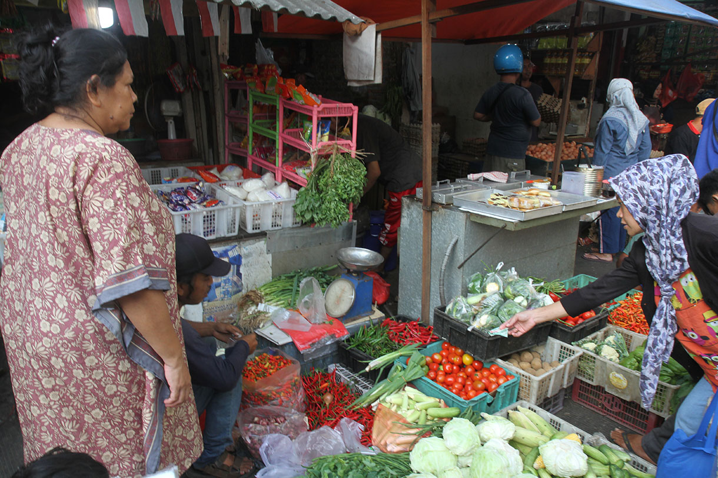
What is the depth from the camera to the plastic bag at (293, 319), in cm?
381.2
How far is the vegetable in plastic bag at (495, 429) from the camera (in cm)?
256.6
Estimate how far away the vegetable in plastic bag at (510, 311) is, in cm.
353.1
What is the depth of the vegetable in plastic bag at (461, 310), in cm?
366.0
